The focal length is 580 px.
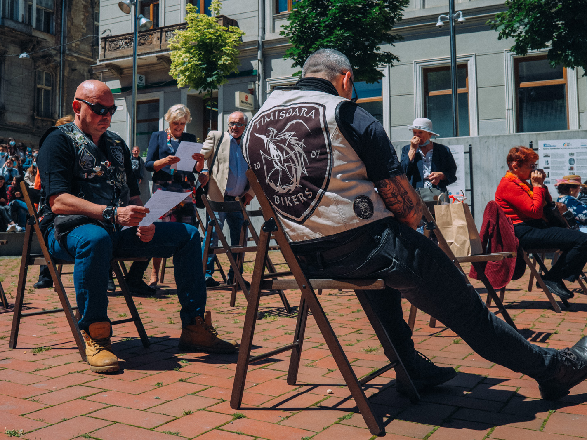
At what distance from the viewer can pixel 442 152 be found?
6486 millimetres

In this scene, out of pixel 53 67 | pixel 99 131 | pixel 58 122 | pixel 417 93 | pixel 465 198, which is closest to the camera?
pixel 99 131

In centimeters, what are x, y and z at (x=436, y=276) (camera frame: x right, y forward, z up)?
(62, 252, -24)

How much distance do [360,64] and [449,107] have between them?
4425 millimetres

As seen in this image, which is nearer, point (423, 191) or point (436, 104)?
point (423, 191)

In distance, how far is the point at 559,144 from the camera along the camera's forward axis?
35.7 feet

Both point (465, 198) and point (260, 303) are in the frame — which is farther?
point (465, 198)

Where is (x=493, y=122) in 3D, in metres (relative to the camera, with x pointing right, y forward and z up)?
(5.92, 17.19, 2.89)

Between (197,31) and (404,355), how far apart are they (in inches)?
708

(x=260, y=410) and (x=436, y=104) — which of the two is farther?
(x=436, y=104)

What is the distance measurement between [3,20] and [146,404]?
3764cm

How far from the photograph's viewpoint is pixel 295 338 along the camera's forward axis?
3141 mm

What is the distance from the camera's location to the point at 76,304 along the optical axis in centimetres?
582

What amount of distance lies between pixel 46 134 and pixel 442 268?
2687 mm

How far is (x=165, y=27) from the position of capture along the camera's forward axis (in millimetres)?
22754

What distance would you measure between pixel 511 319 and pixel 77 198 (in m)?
3.15

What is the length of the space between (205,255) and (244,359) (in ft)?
11.8

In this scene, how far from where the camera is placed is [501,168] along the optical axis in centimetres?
1153

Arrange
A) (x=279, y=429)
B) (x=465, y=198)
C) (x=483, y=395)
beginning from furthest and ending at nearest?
(x=465, y=198)
(x=483, y=395)
(x=279, y=429)

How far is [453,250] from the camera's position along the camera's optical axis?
4679 millimetres

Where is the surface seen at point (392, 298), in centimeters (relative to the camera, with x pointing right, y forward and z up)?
(52, 301, -41)

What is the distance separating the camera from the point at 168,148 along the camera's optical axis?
667 centimetres

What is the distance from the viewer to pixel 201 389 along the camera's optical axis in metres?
3.05
